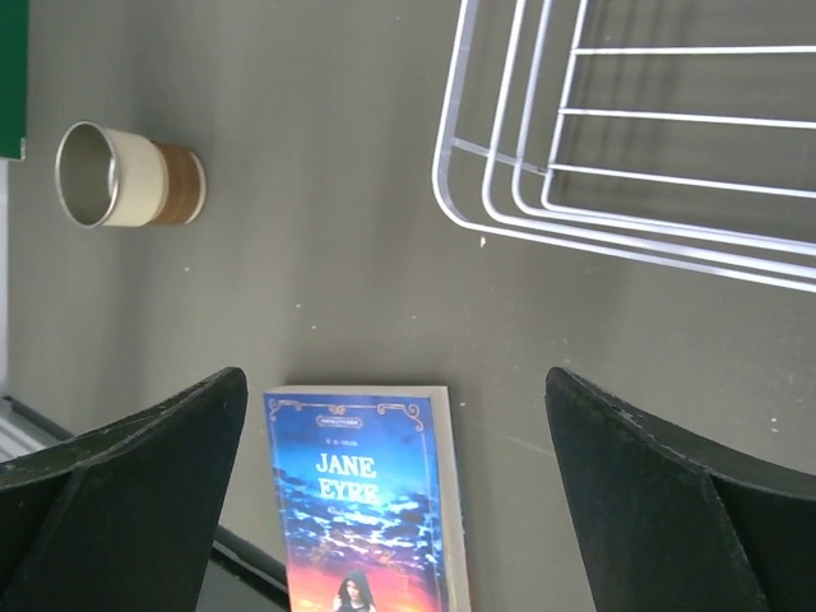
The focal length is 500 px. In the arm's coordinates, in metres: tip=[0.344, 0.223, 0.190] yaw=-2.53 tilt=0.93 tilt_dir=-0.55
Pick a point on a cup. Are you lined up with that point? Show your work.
Cup: at (120, 179)
Where the gripper would land if it went straight down: (533, 330)
Offset right in the picture ≈ -0.282 m
Offset up in the picture ≈ 0.104 m
Picture right, in the arm's axes = (cos(yaw), sin(yaw)) = (cos(-2.53), sin(-2.53)) = (-0.819, -0.574)
Picture up, in the arm's axes = (-sin(yaw), cos(yaw)) = (0.574, -0.819)
Move = offset right * picture right + offset up * picture up = -0.282 * (-0.819, -0.574) + 0.104 * (0.574, -0.819) = (0.291, 0.077) m
Goal = tip + move = (0.344, 0.223) + (0.291, 0.077) = (0.635, 0.300) m
Distance to move = sqrt(0.291^2 + 0.077^2) = 0.301 m
Lined up (within 0.02 m)? 0.301 >= 0.02, so no
